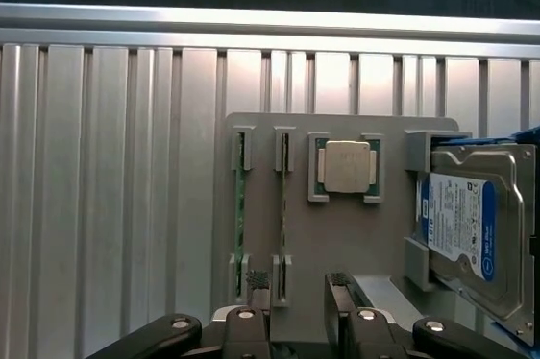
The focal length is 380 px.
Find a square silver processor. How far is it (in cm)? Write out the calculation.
Pixel: (345, 166)
Edge pixels: (319, 167), (370, 167)
Size in pixels = 370 - 319 = 51 px
True size ~ 4.3 cm
Depth = focal length * true size / size in pixels = 380 * 4.3 / 51 = 32.0 cm
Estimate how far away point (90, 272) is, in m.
0.329
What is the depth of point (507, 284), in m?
0.202
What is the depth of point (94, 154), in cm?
33.3
